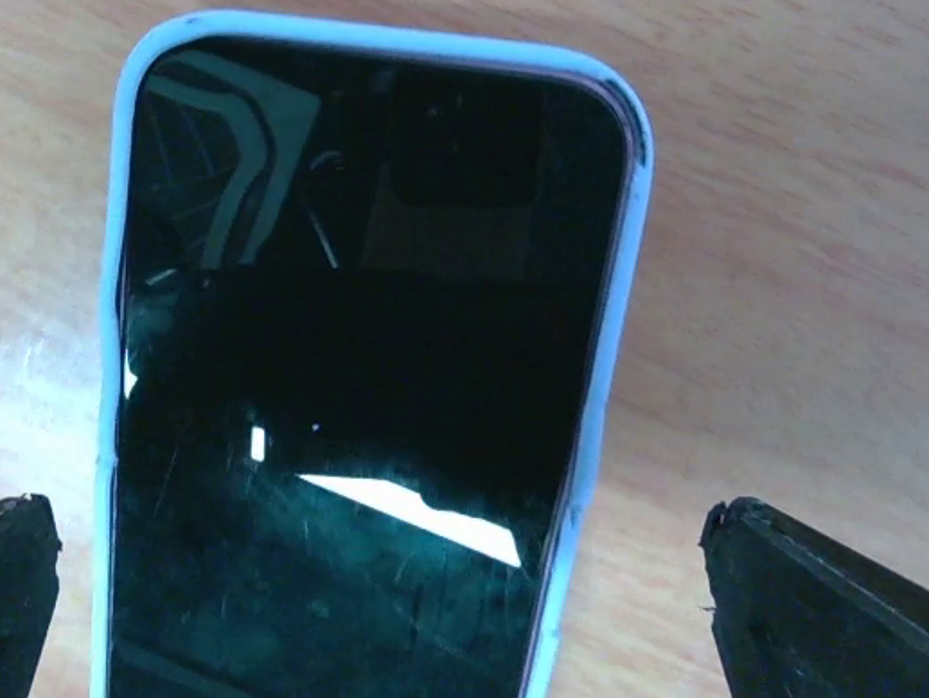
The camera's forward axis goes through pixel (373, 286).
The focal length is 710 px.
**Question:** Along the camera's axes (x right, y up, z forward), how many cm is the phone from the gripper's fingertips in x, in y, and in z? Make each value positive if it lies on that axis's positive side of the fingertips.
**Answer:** 0.0, 4.2, 0.8

